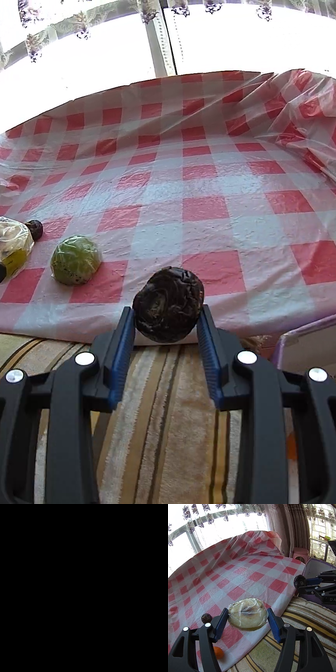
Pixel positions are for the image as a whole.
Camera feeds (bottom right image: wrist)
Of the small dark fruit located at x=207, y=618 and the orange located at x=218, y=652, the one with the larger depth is the small dark fruit.
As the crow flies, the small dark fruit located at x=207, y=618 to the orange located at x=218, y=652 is 0.122 m.
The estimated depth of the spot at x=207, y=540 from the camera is 0.529 m.
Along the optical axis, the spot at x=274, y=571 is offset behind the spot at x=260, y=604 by 0.217 m.
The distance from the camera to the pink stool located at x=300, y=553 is 0.980 m.
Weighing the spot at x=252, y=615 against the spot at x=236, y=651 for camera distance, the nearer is the spot at x=252, y=615.
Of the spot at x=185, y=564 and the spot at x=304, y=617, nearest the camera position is the spot at x=304, y=617.
